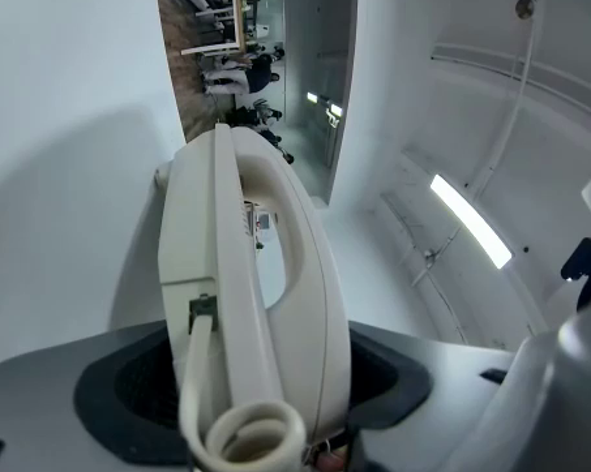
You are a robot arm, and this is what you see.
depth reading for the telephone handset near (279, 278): 2.66 metres.
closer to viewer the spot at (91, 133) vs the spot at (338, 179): The spot at (91, 133).
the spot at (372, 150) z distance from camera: 2.85 metres.
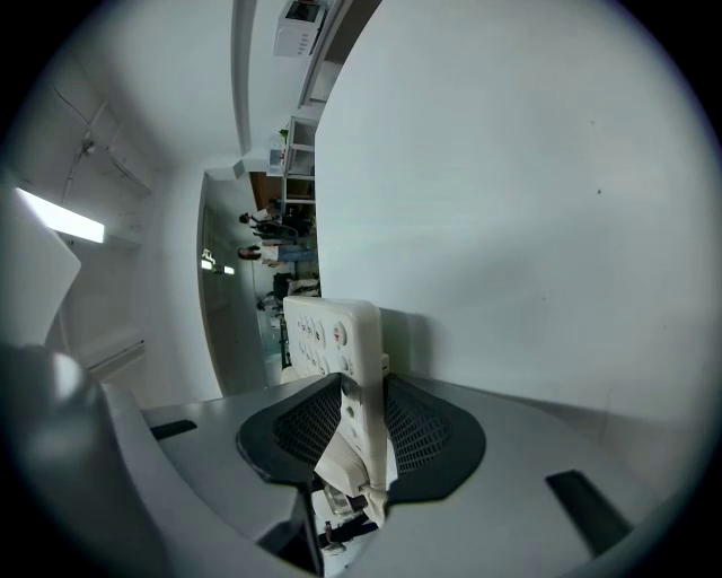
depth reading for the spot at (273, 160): 1.92 metres.
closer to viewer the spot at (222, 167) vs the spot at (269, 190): The spot at (222, 167).
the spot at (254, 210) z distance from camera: 3.72 metres.
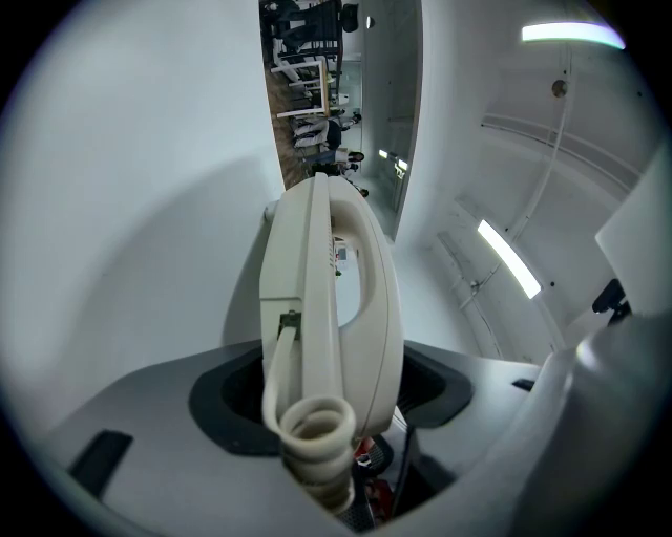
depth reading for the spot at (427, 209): 2.72 metres.
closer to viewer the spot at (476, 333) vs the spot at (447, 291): The spot at (476, 333).
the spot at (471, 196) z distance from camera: 2.23 metres.
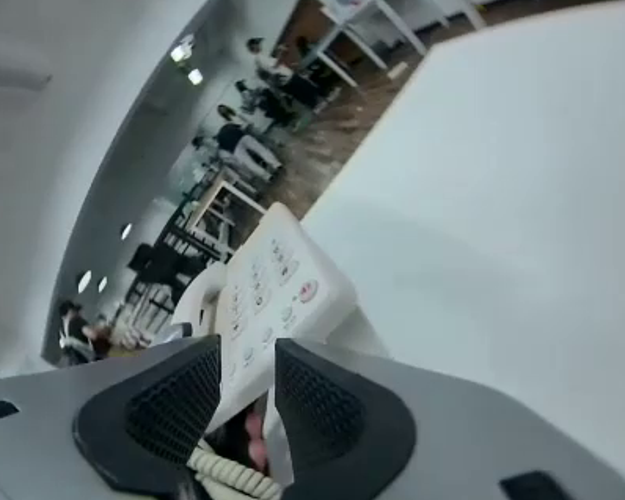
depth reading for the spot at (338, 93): 3.06 metres.
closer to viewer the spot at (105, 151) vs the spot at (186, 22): The spot at (186, 22).
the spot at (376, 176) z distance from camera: 0.28 metres.
